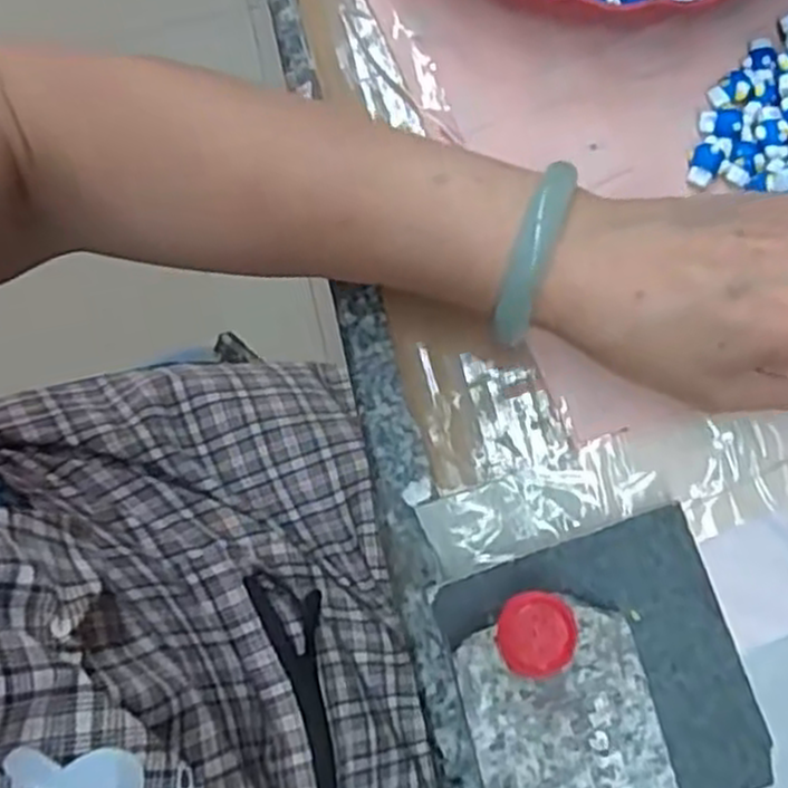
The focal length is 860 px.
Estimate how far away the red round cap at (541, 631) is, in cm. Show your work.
Edge pixels: (536, 591), (536, 682)
Actual span ~ 3.0 cm
Apparent span = 682 - 591 = 91 px
Depth = focal length * actual span / apparent span = 860 * 3.0 / 91 = 28.4 cm
